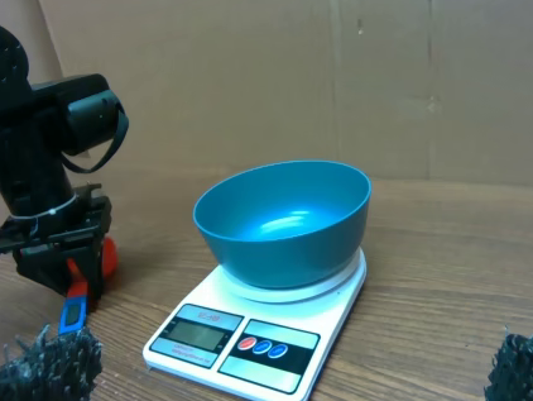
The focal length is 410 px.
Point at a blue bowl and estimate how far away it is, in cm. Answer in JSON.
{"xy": [282, 214], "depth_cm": 46.7}
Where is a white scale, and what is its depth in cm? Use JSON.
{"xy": [245, 338], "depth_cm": 34.1}
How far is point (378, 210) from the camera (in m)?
0.56
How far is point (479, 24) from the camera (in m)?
0.52
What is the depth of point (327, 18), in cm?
60.1
